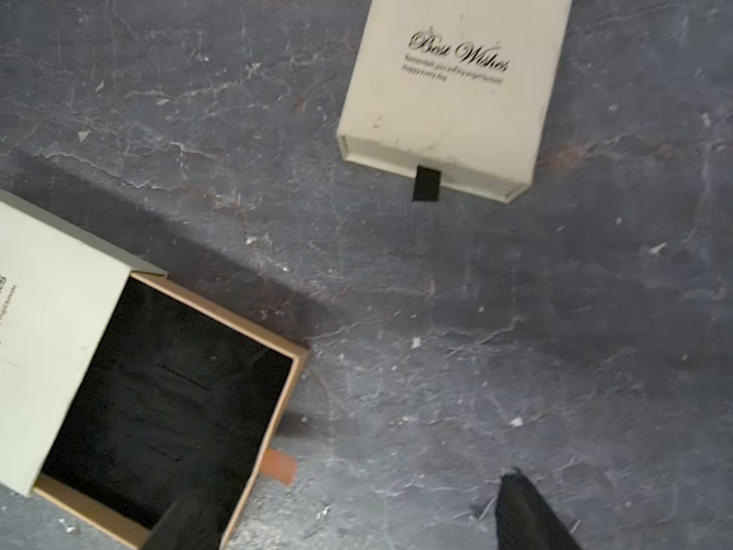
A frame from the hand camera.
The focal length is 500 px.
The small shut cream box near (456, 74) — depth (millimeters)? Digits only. 201
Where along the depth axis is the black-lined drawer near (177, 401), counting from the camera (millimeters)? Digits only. 212
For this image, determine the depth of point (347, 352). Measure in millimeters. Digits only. 230
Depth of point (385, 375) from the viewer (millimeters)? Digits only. 229
